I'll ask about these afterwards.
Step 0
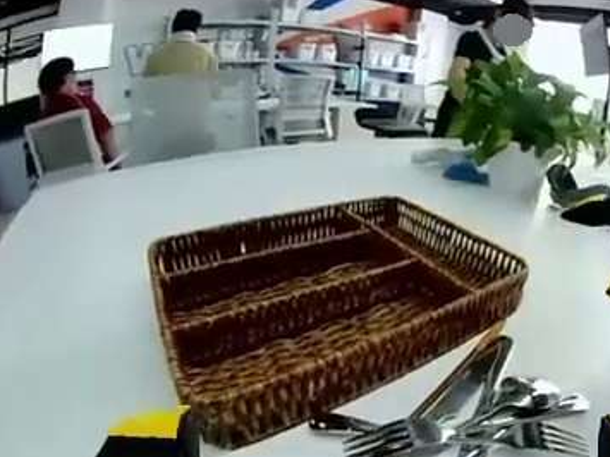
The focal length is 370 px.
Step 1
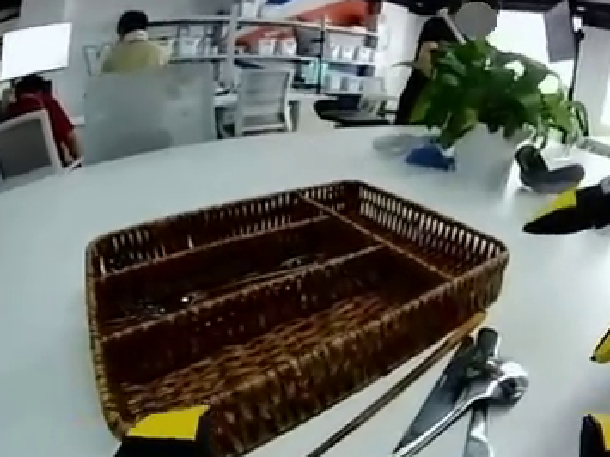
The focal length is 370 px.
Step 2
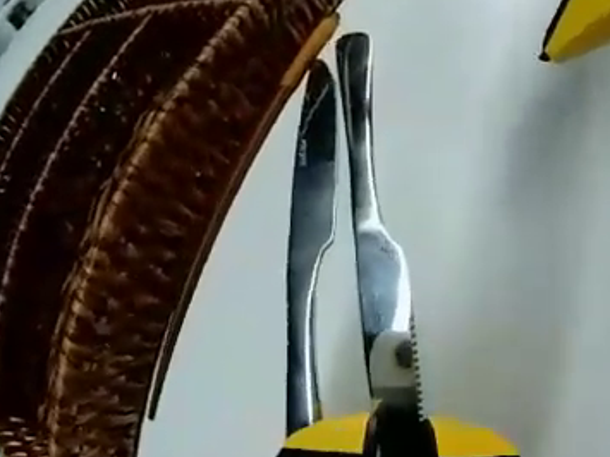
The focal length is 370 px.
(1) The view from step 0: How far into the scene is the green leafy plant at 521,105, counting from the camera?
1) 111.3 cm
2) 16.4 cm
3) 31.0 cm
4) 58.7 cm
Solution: 4
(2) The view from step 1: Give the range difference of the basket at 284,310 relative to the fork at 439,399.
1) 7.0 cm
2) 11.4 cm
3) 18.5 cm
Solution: 1
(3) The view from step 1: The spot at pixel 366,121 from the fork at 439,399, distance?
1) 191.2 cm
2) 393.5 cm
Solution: 1
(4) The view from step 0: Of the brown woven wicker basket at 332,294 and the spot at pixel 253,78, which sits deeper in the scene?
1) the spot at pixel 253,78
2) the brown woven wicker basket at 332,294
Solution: 1
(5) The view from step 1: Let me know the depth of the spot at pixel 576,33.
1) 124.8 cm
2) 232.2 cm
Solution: 1
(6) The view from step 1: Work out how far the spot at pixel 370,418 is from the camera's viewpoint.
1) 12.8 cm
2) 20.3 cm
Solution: 2
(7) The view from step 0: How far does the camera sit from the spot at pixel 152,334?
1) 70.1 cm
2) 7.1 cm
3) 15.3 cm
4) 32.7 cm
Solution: 4
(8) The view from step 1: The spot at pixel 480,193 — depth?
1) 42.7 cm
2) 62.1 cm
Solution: 2
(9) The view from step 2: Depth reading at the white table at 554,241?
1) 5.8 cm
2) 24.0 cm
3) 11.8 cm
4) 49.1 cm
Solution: 3
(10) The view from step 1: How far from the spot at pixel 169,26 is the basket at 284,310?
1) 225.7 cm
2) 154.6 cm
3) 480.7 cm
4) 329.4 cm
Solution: 3
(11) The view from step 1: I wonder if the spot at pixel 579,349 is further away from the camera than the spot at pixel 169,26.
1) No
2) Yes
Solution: 1
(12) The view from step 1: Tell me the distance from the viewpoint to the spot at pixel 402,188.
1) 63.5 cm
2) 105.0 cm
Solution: 1
